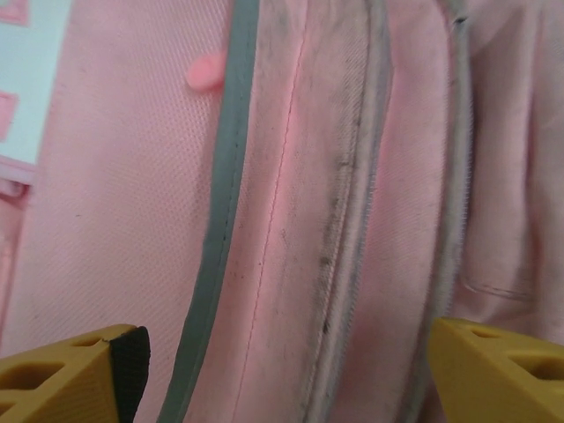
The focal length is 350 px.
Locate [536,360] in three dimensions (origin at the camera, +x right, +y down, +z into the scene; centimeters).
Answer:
(5.2, 3.0, 6.9)

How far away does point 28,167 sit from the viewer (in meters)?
0.146

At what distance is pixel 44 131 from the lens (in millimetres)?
145

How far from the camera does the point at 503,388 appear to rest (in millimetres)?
62

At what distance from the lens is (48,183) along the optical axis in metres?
0.138

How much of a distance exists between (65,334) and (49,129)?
83mm

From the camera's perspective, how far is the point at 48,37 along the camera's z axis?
0.493 feet

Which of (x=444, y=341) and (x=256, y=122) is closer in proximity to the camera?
(x=444, y=341)

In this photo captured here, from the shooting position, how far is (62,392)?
0.200 feet

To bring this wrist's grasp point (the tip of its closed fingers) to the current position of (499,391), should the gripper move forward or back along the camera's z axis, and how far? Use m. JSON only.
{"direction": "back", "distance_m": 0.030}

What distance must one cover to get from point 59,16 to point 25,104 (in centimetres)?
4.1

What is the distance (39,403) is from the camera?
0.057 metres

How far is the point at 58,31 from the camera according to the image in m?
0.148

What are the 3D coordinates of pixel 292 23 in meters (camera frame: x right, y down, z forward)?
(0.004, -0.060, 0.109)

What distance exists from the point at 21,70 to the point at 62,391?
0.152 meters

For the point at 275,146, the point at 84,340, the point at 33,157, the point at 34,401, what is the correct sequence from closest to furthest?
the point at 34,401, the point at 84,340, the point at 275,146, the point at 33,157

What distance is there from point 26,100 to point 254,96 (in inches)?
4.37

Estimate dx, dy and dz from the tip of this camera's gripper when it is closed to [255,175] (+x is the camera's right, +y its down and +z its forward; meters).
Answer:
(-0.009, -0.046, 0.016)

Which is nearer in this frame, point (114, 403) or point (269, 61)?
point (114, 403)

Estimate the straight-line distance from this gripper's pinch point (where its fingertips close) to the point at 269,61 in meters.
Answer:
0.084

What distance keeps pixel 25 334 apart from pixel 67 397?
0.304ft

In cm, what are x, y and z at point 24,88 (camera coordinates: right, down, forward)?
(-11.2, -5.4, 15.1)

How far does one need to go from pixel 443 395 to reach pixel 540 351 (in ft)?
0.087

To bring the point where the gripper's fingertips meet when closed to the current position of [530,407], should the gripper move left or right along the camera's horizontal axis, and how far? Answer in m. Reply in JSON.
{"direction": "right", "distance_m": 0.039}

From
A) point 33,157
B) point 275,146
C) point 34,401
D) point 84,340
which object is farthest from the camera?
point 33,157

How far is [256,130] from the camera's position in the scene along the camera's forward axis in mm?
109

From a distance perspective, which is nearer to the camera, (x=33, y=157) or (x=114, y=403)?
(x=114, y=403)
